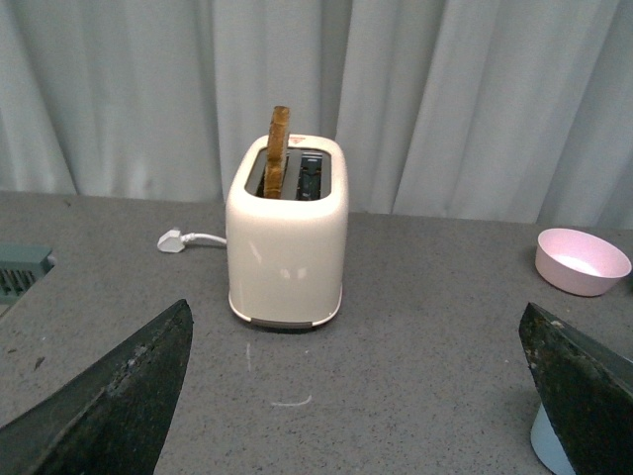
The spot at pixel (327, 14) is how far from the camera in centimetres? A rough figure will do.
~56cm
Measure the spot at pixel (218, 26) to the spot at pixel (17, 389), straight line. I need it in centimetres. A rough figure will do.
~51cm
With the spot at pixel (238, 408) as zero, what's the depth of the spot at pixel (126, 246) in centimetres? A rough figure will do.
~21cm
What's the z-distance of the spot at pixel (218, 26) from the camera in centimetres? A rough figure will do.
~55cm
Is it the spot at pixel (17, 389) or the spot at pixel (118, 74) that's farther from the camera?
The spot at pixel (118, 74)
What is the depth value of the spot at pixel (264, 244) in centimetres? A rough figure will do.
~40cm
